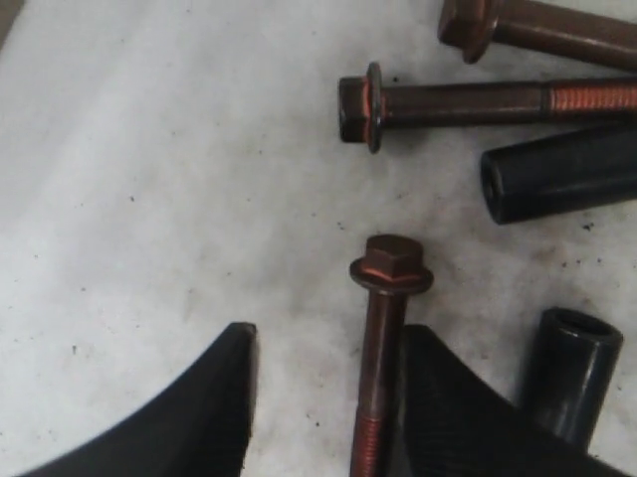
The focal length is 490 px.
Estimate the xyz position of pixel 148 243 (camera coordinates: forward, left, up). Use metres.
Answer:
(0.140, 0.048, -0.008)

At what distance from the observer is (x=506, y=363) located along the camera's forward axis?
5.31 inches

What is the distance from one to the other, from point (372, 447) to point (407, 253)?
0.189 feet

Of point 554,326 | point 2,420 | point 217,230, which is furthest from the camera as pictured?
point 2,420

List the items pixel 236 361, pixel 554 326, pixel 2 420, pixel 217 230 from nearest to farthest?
pixel 236 361 < pixel 554 326 < pixel 217 230 < pixel 2 420

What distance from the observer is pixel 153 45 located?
12.8cm

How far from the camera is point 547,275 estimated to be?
0.129m

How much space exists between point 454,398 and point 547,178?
0.055 meters

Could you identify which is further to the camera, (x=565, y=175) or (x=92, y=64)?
(x=92, y=64)

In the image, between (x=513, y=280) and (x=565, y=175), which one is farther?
(x=513, y=280)

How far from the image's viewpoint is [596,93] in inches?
4.31

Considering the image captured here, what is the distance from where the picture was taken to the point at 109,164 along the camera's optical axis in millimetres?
136

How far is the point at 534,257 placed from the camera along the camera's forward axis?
128 millimetres

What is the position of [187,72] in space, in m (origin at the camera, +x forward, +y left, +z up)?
(0.128, 0.034, 0.038)

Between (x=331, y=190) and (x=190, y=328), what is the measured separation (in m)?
0.058

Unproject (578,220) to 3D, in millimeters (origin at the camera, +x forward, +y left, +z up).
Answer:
(125, -65, -1)

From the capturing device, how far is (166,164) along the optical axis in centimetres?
13.4

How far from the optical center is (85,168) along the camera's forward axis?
137mm

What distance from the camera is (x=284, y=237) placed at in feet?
0.442

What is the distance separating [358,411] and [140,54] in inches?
4.43

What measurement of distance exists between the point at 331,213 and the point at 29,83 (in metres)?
0.089
